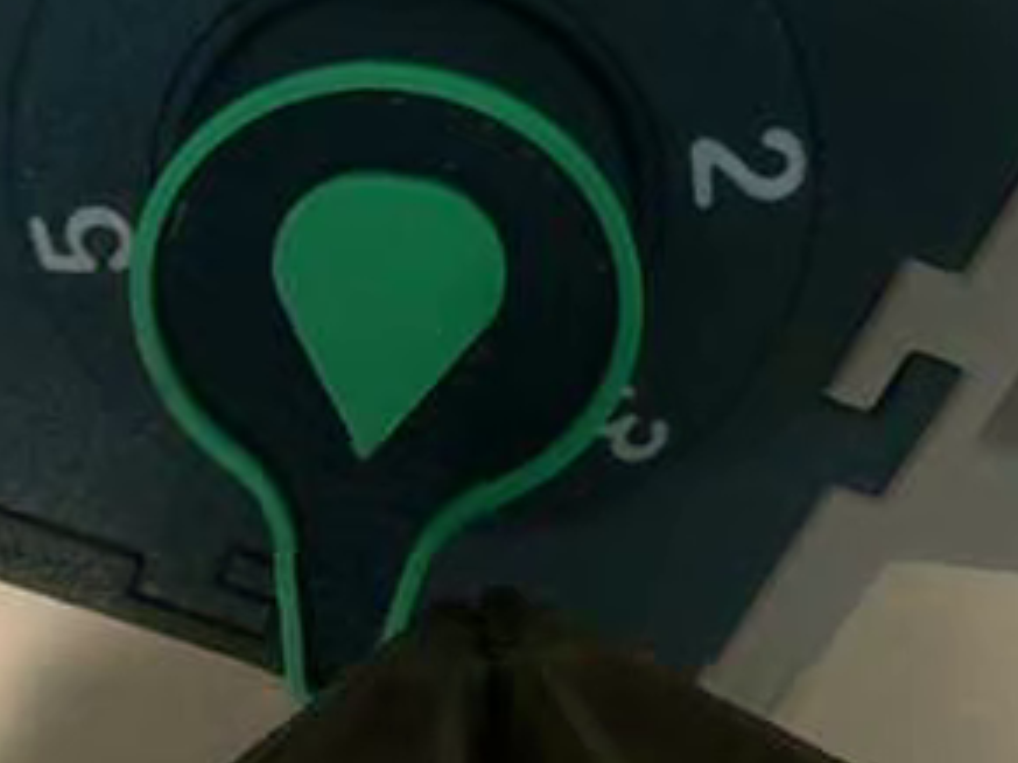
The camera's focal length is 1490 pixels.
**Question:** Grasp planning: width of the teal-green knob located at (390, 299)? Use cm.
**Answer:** The teal-green knob located at (390, 299): about 4 cm.

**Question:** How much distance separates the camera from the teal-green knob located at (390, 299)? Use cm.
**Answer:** Roughly 12 cm.

